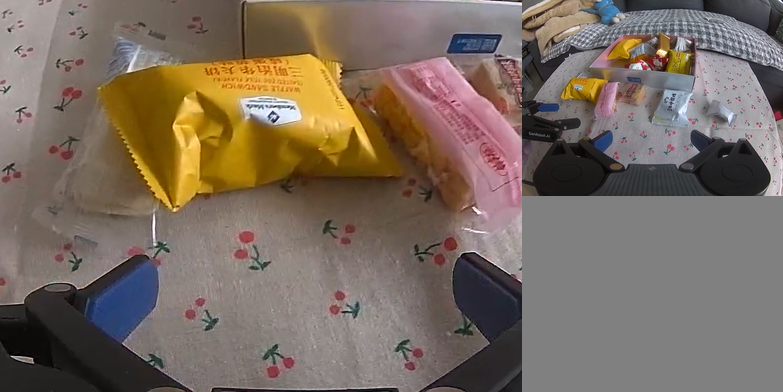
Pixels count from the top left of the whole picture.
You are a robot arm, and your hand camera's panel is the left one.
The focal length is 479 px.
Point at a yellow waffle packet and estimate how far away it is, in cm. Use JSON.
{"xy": [243, 127], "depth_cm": 17.4}
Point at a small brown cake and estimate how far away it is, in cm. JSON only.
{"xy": [515, 92], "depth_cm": 21.8}
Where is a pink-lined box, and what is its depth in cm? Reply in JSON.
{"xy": [435, 28], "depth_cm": 23.4}
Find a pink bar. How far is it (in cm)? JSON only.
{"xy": [460, 131], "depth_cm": 19.0}
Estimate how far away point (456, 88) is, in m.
0.205
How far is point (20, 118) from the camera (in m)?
0.223
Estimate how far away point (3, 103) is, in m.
0.229
